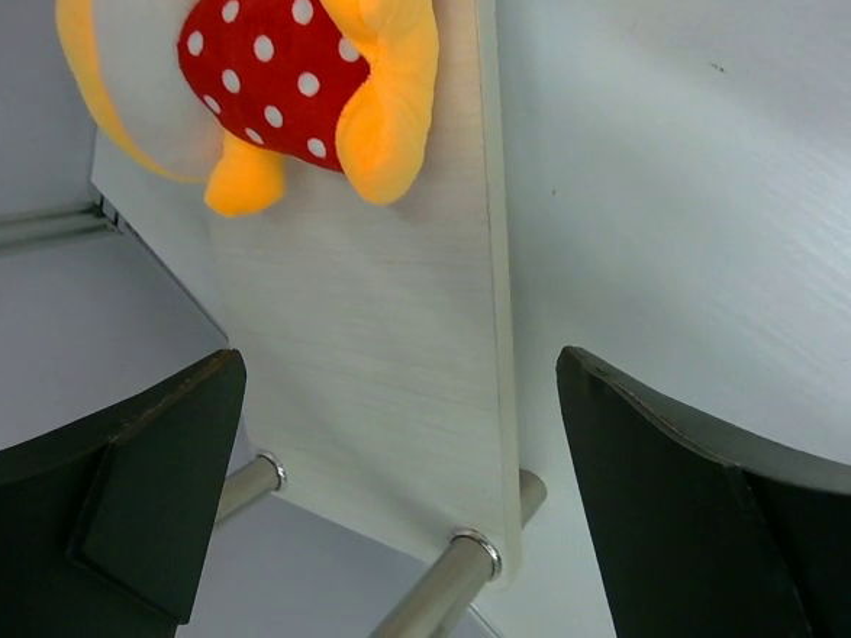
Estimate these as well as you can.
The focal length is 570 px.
**Question:** aim check on the toy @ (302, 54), tolerance 30 mm
A. Yes B. No
**Answer:** B. No

**Question:** find the forward offset of the toy from the fingertips along the gripper's axis
A. 101 mm B. 60 mm C. 21 mm D. 35 mm
**Answer:** A. 101 mm

